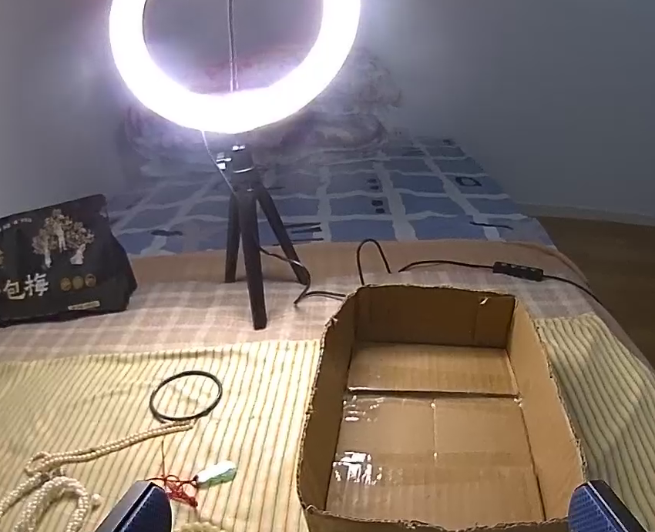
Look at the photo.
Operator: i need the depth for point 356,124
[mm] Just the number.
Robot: 1233
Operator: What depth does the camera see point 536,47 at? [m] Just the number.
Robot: 1.545
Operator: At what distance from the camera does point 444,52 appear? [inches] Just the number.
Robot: 62.8
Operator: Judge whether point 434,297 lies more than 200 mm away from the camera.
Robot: yes
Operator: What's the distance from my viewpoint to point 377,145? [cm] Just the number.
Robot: 127.5
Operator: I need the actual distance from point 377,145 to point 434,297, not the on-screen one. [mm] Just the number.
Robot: 904
